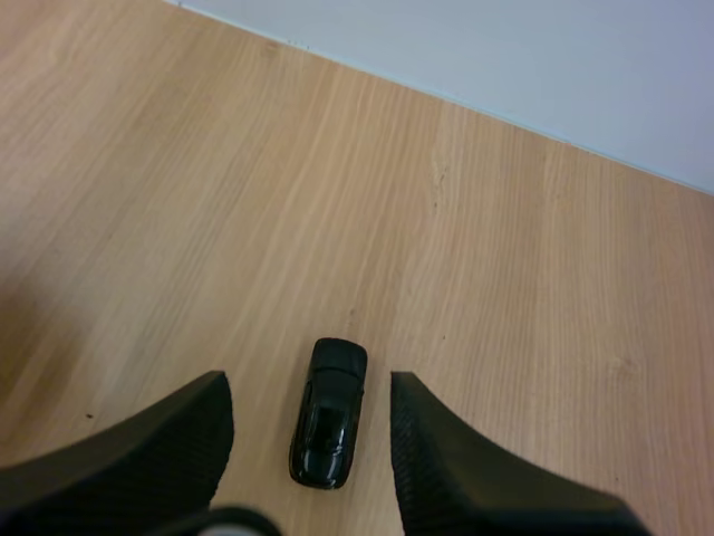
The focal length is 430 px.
range the point at (106, 24) to the small black toy car at pixel (327, 414) (inches): 11.5
the point at (457, 118) depth estimate (inches): 12.3
further back: the point at (147, 351) or the point at (406, 173): point at (406, 173)
camera-to-small black toy car at pixel (327, 414) distance (inches): 7.4
proximity winner the point at (347, 511) vs the point at (576, 46): point at (347, 511)
est. distance the point at (576, 46) to the point at (406, 173) (inches): 5.0
real distance the point at (347, 511) to the point at (427, 337) (inches): 3.7
